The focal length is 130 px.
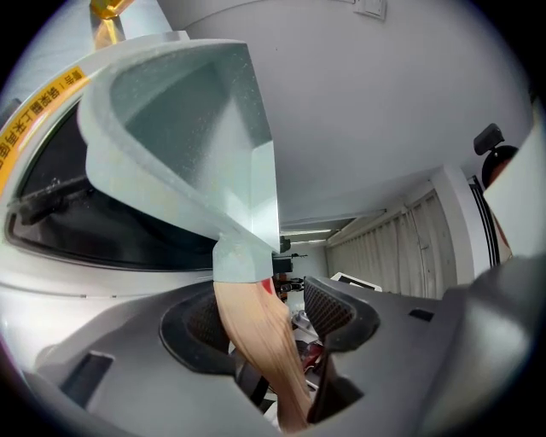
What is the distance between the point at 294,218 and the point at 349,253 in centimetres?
280.6

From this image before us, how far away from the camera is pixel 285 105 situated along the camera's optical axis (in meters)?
0.415

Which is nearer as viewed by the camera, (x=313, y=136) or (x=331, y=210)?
(x=313, y=136)

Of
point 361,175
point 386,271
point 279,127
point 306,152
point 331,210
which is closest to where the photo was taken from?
point 279,127

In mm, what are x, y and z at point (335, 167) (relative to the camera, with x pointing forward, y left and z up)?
(795, -433, 338)

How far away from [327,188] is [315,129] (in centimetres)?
60.2

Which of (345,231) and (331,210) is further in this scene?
(345,231)

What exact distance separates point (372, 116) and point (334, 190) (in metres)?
0.714

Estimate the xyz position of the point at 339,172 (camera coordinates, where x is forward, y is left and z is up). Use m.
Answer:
(0.846, -0.485, 0.322)

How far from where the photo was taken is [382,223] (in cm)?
188.8

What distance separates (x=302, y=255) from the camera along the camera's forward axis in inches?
192.25

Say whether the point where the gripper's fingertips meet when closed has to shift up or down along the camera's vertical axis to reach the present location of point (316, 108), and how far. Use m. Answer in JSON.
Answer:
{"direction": "up", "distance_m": 0.506}

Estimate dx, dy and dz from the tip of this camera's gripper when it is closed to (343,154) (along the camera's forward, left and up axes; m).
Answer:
(0.565, -0.422, 0.435)

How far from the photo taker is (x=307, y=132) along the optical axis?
21.46 inches

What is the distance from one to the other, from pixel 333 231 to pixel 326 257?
1746 millimetres

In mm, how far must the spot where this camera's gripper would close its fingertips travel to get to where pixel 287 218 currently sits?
1616

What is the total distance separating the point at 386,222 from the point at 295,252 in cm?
353.3

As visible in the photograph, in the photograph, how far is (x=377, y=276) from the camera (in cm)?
211.2

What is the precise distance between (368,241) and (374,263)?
50.6cm

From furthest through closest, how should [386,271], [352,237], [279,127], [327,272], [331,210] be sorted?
1. [327,272]
2. [352,237]
3. [386,271]
4. [331,210]
5. [279,127]

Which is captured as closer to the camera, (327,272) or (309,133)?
(309,133)

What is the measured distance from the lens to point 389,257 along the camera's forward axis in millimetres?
1822

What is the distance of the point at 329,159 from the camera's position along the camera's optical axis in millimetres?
718

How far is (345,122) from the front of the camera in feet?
1.565

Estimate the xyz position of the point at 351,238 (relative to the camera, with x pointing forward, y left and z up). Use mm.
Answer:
(3147, -2135, -581)

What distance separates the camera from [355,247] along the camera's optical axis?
10.120 ft
